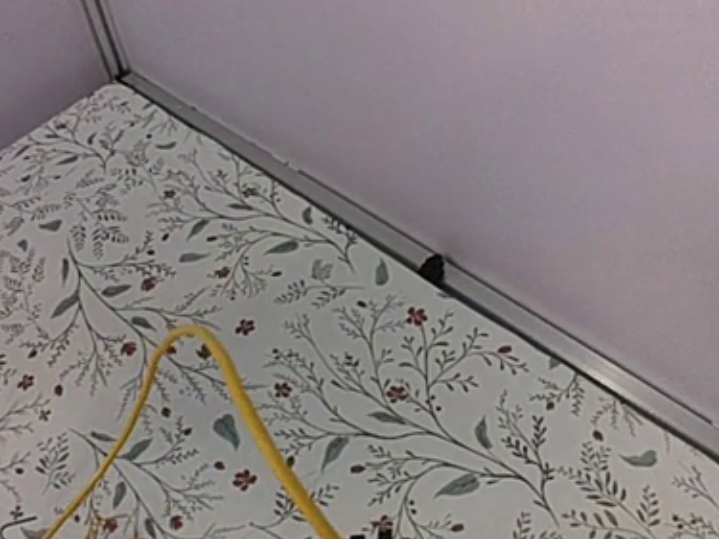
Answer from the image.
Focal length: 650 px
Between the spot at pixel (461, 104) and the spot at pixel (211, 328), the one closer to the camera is the spot at pixel (461, 104).
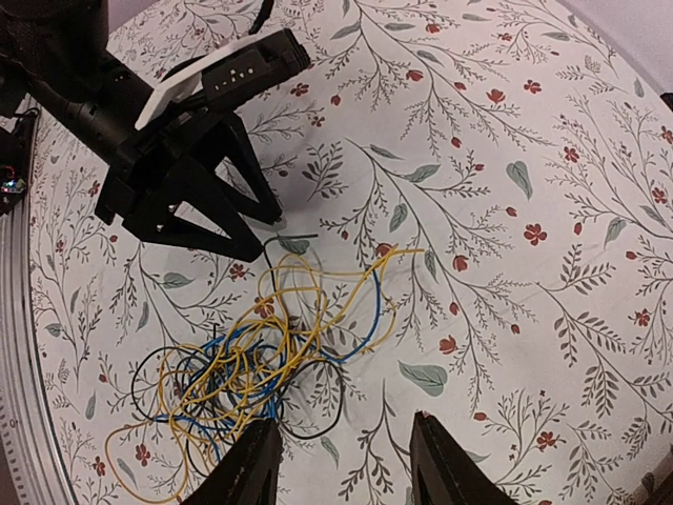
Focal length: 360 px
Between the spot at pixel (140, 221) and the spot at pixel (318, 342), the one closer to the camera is the spot at pixel (140, 221).
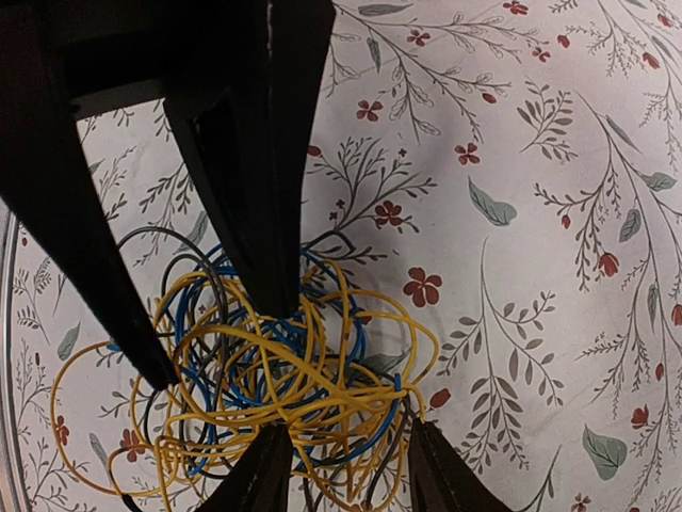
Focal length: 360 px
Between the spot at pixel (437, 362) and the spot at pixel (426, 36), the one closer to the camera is the spot at pixel (437, 362).
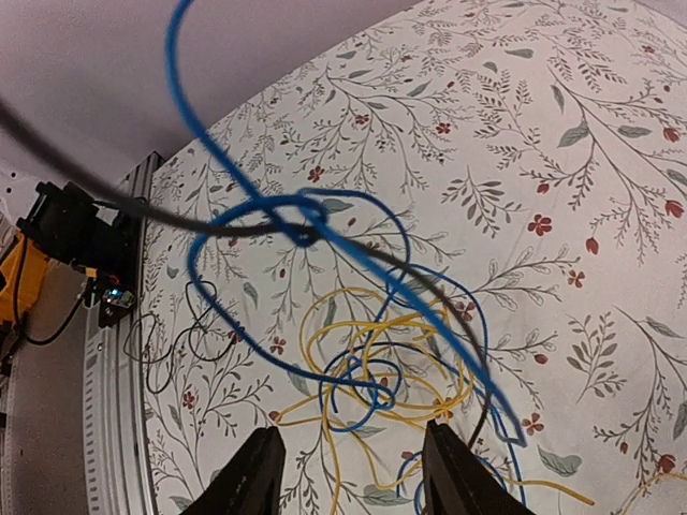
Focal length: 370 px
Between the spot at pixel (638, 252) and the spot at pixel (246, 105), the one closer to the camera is the spot at pixel (638, 252).
